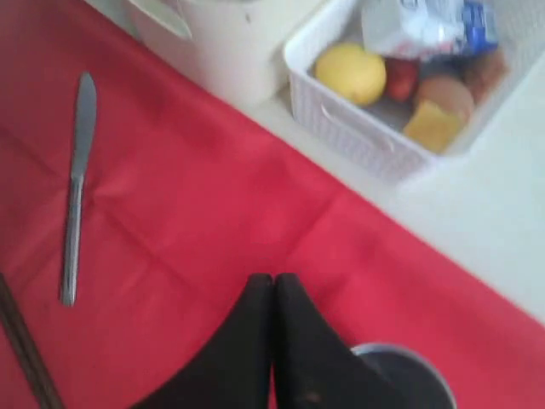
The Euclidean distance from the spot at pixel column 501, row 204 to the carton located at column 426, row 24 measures 6 inches.
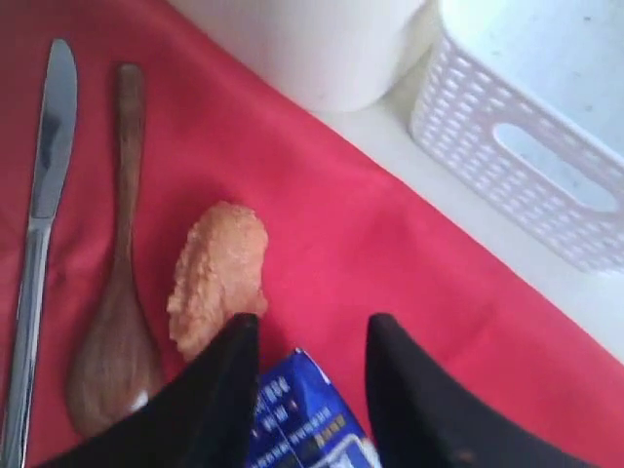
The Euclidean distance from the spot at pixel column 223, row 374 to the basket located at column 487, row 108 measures 6 inches.
